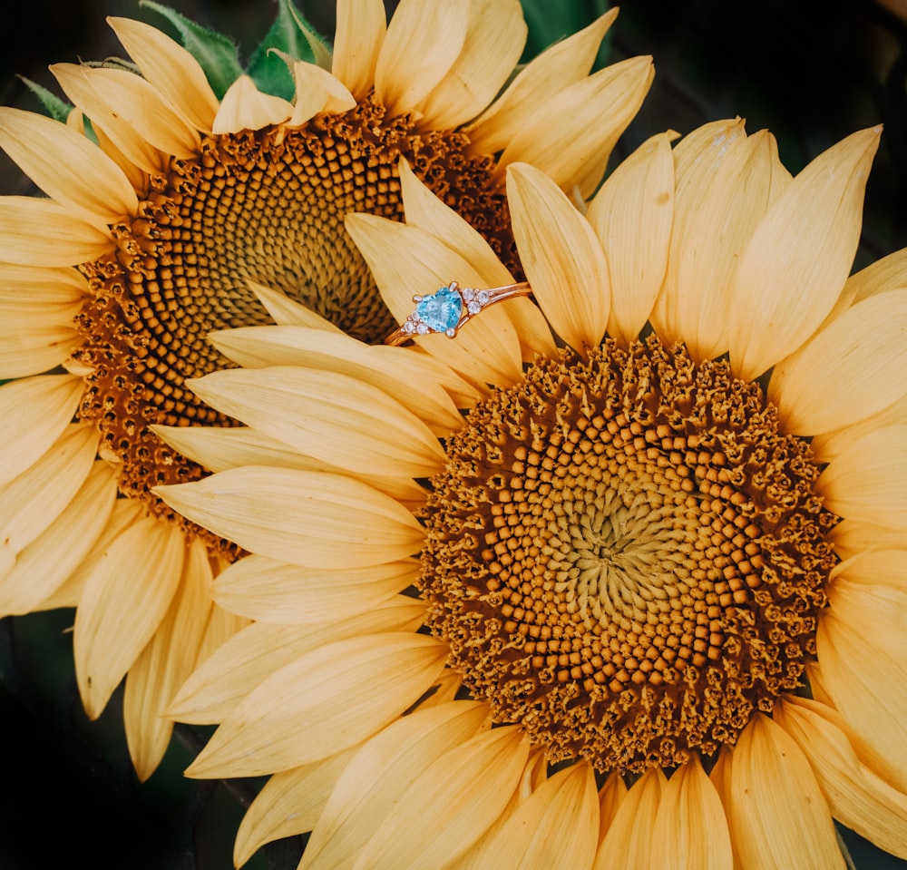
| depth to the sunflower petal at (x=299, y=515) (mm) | 198 |
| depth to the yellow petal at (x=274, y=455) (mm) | 202 |
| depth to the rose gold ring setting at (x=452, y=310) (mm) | 192 |
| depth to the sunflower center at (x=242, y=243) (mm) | 210 |
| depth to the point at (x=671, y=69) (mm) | 260 |
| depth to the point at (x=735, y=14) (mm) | 252 |
